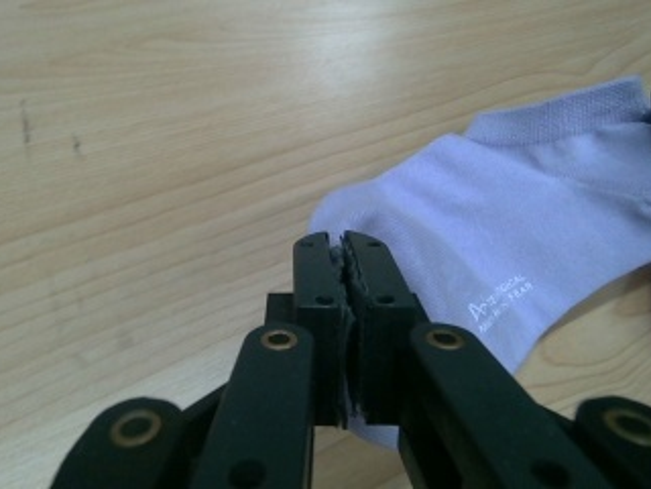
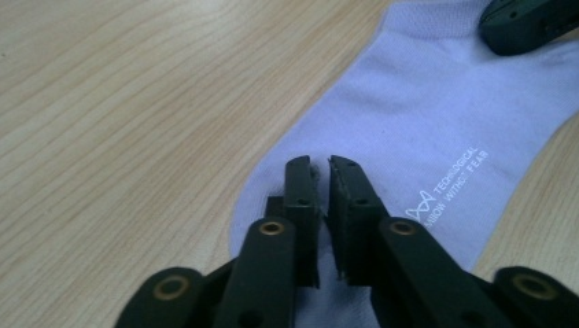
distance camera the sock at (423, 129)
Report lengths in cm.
10.9

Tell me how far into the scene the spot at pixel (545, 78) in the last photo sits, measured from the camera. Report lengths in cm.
12.4

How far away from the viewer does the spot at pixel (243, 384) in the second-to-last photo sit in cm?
6.1

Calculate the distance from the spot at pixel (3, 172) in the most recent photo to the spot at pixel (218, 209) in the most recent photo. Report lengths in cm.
9.1

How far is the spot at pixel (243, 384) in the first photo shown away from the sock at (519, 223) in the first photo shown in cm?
14.9

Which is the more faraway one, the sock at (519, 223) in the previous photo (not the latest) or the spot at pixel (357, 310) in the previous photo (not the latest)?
sock at (519, 223) in the previous photo (not the latest)

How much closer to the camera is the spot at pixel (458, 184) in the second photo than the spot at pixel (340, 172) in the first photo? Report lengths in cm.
11.1

